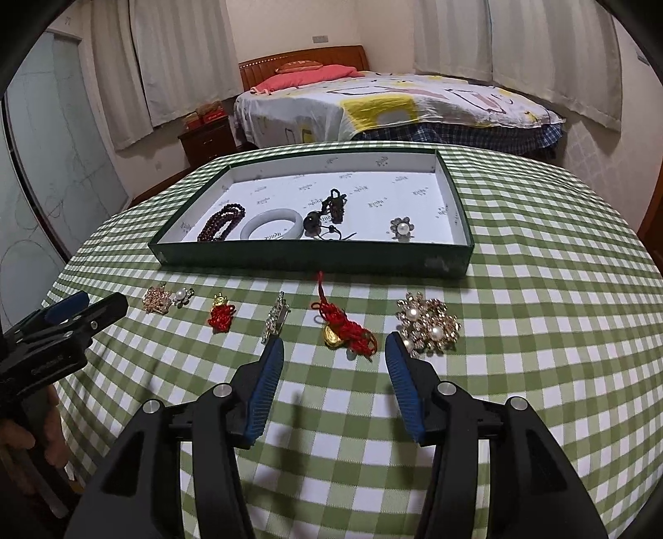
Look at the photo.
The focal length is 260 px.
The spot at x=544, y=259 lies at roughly 187 mm from the camera.
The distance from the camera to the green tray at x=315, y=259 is 204 mm.
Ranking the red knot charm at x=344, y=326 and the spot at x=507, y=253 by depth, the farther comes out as the spot at x=507, y=253.
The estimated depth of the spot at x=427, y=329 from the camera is 151 mm.
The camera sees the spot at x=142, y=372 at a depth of 164 mm.
